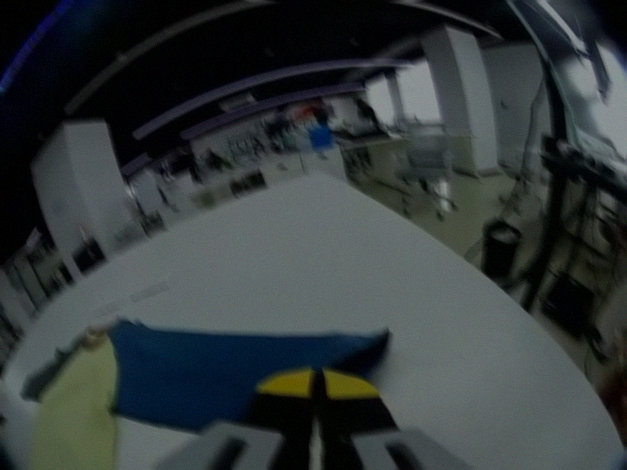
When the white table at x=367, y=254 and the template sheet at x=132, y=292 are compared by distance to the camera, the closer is the white table.
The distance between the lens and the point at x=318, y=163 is two thousand one hundred eighty-three millimetres.
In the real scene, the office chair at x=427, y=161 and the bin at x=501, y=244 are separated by one thousand two hundred ninety-six millimetres, point to point.
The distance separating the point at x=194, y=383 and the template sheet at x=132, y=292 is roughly three hundred fifty-one millimetres.
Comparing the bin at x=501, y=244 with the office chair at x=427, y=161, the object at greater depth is the office chair.
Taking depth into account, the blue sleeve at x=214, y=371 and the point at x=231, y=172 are two thousand eight hundred fifty-eight millimetres apart.
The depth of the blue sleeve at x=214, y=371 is one hundred sixty-five millimetres.
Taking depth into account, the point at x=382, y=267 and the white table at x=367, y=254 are thirty-five millimetres apart.
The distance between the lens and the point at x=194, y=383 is one hundred fifty-four millimetres.
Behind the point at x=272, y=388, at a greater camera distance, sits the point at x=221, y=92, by three thousand eight hundred fifty-two millimetres.
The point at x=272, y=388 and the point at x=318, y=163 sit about two thousand two hundred thirty-nine millimetres from each other.
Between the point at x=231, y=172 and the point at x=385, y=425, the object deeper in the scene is the point at x=231, y=172.
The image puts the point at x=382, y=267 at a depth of two hundred forty-nine millimetres.
